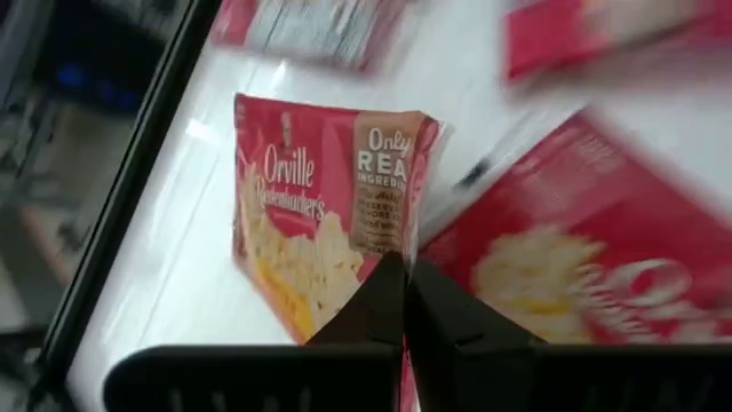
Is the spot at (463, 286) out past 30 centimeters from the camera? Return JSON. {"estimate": false}
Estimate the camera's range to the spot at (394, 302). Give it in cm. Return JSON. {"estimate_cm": 7.4}
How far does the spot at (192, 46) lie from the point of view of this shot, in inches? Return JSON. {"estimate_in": 12.1}
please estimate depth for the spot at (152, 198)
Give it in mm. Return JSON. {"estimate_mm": 299}
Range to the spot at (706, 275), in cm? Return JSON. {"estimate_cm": 11.4}
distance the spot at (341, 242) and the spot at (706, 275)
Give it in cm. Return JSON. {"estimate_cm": 11.7}
